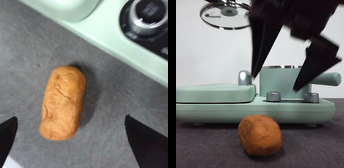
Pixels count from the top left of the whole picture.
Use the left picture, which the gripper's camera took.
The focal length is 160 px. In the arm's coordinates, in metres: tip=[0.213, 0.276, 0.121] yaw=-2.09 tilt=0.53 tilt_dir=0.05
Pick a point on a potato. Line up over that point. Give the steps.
Potato: pixel (63, 102)
Going straight down, the gripper lands at: (92, 110)
Error right in the image: about -0.025 m
Error up in the image: about 0.012 m
Image right, in the arm's axes = (cos(yaw), sin(yaw)) = (cos(-2.09), sin(-2.09)) = (-0.496, -0.868)
Image up, in the arm's axes = (-sin(yaw), cos(yaw)) = (0.868, -0.496)
Move = error right * image right + error up * image up = -0.025 * (-0.496, -0.868) + 0.012 * (0.868, -0.496) = (0.023, 0.016) m
New position = tip + move = (0.213, 0.276) + (0.023, 0.016) = (0.236, 0.292) m
Distance to move = sqrt(0.023^2 + 0.016^2) = 0.028 m
Lined up to begin with (within 0.02 m)? 0.028 >= 0.02, so no
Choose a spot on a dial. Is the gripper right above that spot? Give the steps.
Dial: pixel (147, 14)
Going straight down, the gripper lands at: (92, 110)
Error right in the image: about 0.060 m
Error up in the image: about 0.091 m
Image right, in the arm's axes = (cos(yaw), sin(yaw)) = (cos(-2.09), sin(-2.09)) = (-0.496, -0.868)
Image up, in the arm's axes = (-sin(yaw), cos(yaw)) = (0.868, -0.496)
Move = error right * image right + error up * image up = 0.060 * (-0.496, -0.868) + 0.091 * (0.868, -0.496) = (0.049, -0.097) m
New position = tip + move = (0.213, 0.276) + (0.049, -0.097) = (0.262, 0.179) m
Distance to move = sqrt(0.049^2 + (-0.097)^2) = 0.109 m
Lined up (within 0.02 m)? 0.109 >= 0.02, so no
